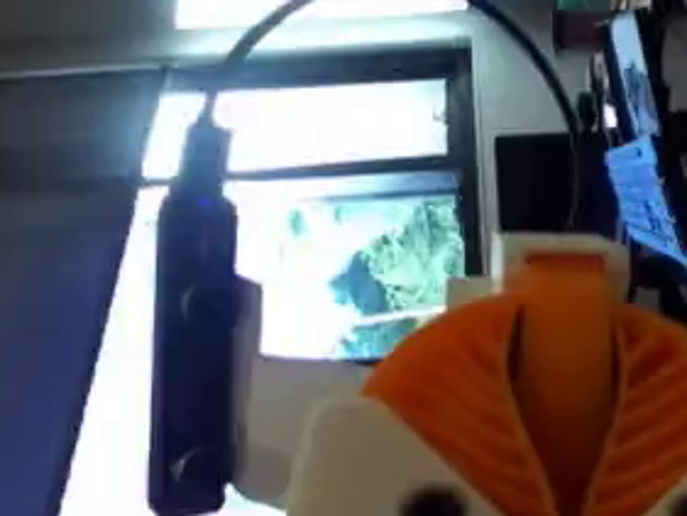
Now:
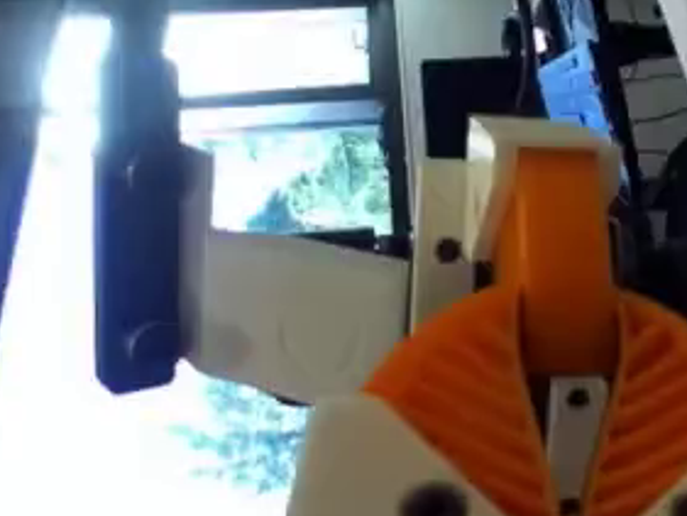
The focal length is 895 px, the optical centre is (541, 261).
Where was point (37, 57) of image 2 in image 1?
[139, 131]
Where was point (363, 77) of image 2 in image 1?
[440, 147]
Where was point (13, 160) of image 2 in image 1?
[110, 229]
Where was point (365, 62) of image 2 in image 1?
[443, 133]
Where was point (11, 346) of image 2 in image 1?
[99, 408]
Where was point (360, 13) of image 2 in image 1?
[439, 85]
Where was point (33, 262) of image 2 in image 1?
[123, 327]
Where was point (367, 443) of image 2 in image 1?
on the gripper
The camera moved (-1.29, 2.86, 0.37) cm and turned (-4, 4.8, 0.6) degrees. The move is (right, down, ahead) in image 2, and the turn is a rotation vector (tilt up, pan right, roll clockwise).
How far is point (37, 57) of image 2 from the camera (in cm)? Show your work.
Match in image 1: (139, 131)
Lens distortion: small
With the camera's turn undone = (139, 131) rotated by (4, -4.8, -0.6) degrees = (37, 64)
Parallax in y = 64 − 57 = 7 px, too small to triangulate
Depth ≈ 294.5 cm
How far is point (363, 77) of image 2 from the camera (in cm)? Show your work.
Match in image 1: (440, 147)
Lens distortion: small
With the camera's turn undone = (440, 147) rotated by (4, -4.8, -0.6) degrees = (360, 82)
Parallax in y = 82 − 77 = 5 px, too small to triangulate
Depth ≈ 344.2 cm
